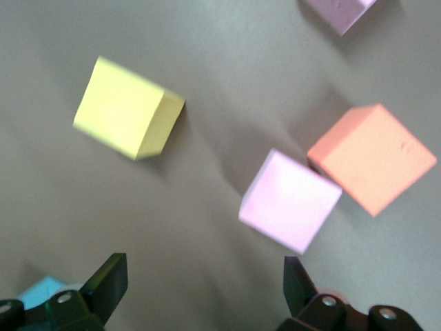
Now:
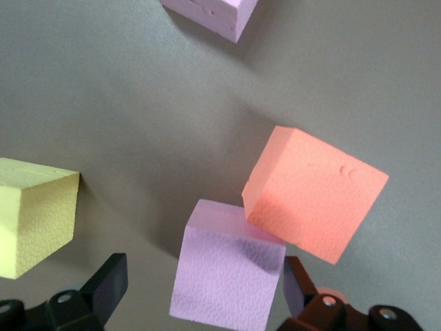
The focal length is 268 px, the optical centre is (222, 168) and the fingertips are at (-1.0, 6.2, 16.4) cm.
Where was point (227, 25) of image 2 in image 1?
[344, 19]
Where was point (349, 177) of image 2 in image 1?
[406, 152]
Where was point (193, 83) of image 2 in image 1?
[297, 58]
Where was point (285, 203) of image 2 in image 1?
[352, 160]
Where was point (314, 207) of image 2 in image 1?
[373, 168]
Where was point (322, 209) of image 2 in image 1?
[378, 171]
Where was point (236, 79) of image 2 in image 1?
[331, 64]
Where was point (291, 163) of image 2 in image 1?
[367, 131]
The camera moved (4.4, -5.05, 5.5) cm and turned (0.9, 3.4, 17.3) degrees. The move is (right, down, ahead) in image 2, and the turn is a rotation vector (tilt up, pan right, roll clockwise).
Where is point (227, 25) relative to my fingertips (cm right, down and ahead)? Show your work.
Match in image 1: (344, 19)
Lens distortion: small
Without the rotation = (344, 19) rotated by (-0.9, -3.4, -17.3) degrees = (277, 1)
Parallax in x = 277 - 227 = 50 px
Pixels from centre = 277 - 222 = 55 px
Depth = (focal length * move right - pixels from centre * move ahead) / parallax = (268 * 4.4 - 55 * 5.5) / 50 = (1179.2 - 302.5) / 50 = 876.7 / 50 = 17.5 cm
Right of the camera = (x - centre x) * depth / focal length = (227 - 222) * 17.5 / 268 = 0.3 cm
Down from the camera = (y - centre y) * depth / focal length = (25 - 168) * 17.5 / 268 = -9.3 cm
Offset = (right, down, depth) - fingertips = (0.3, -9.3, 17.5) - (-1.0, 6.2, 16.4) = (1.3, -15.5, 1.1) cm
If I closed now, would that point be between the fingertips? no
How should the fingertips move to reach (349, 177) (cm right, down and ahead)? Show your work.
Match in image 1: (406, 152)
Lens distortion: small
Without the rotation = (406, 152) rotated by (-0.9, -3.4, -17.3) degrees = (372, 107)
Parallax in y = 107 - 177 = -70 px
Pixels from centre = 107 - 168 = -61 px
Depth = (focal length * move down - pixels from centre * move ahead) / parallax = (268 * (-5.05) - (-61) * 5.5) / (-70) = (-1353.4 - (-335.5)) / (-70) = -1017.9 / (-70) = 14.5 cm
Right of the camera = (x - centre x) * depth / focal length = (349 - 222) * 14.5 / 268 = 6.9 cm
Down from the camera = (y - centre y) * depth / focal length = (177 - 168) * 14.5 / 268 = 0.5 cm
Offset = (right, down, depth) - fingertips = (6.9, 0.5, 14.5) - (-1.0, 6.2, 16.4) = (7.9, -5.7, -1.9) cm
If I closed now, would that point be between the fingertips? no
